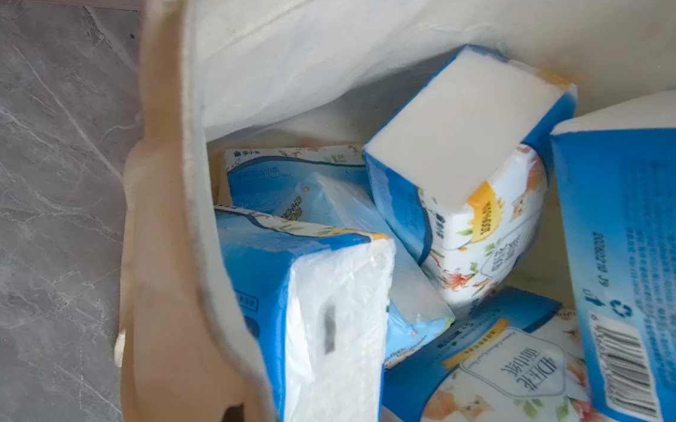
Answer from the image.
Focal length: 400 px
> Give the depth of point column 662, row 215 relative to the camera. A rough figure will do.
0.18 m
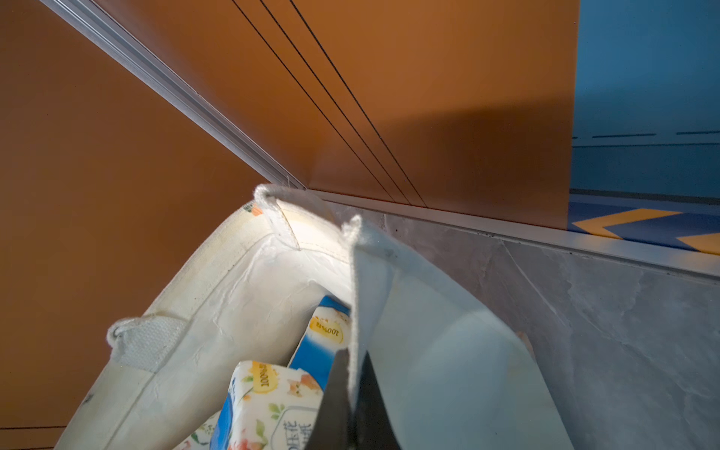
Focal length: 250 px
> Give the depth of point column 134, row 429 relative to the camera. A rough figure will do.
0.21 m
